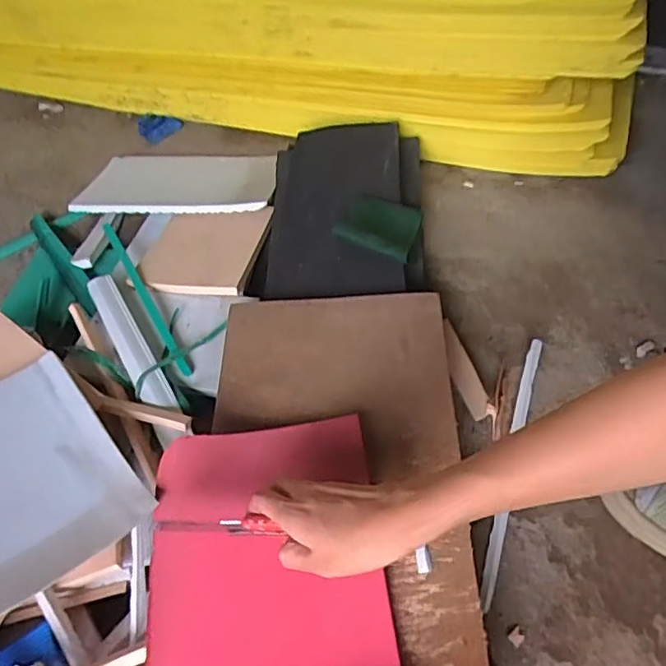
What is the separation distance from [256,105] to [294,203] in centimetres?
25.4

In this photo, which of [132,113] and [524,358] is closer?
[524,358]

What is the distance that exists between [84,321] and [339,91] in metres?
0.487

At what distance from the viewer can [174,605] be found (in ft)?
1.474

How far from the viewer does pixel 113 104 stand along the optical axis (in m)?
1.023

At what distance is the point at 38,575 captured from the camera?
0.439 metres

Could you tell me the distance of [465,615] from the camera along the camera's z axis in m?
0.447

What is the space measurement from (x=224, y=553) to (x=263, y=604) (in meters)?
0.050

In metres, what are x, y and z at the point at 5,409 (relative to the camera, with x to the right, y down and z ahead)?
(-0.309, 0.072, 0.563)

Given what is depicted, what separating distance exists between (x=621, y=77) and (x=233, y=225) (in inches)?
21.29

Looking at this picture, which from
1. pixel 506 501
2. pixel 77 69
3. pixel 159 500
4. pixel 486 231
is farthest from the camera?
pixel 77 69

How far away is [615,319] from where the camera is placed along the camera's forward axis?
2.259ft

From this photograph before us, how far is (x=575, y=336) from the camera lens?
68.3 cm

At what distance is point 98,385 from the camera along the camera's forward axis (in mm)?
611

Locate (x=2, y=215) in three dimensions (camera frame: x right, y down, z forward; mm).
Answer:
(-498, -177, 899)

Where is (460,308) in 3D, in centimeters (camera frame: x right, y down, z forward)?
(14.9, -2.8, 69.9)

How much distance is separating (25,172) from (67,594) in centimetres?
73.5

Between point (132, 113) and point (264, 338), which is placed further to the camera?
point (132, 113)

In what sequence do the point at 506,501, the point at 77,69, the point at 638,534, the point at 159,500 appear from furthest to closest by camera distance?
the point at 77,69 → the point at 638,534 → the point at 159,500 → the point at 506,501

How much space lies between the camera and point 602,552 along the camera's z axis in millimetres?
537

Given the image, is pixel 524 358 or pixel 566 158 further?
pixel 566 158

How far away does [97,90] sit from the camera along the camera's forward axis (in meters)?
1.010

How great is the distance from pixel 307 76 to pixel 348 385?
0.513 m
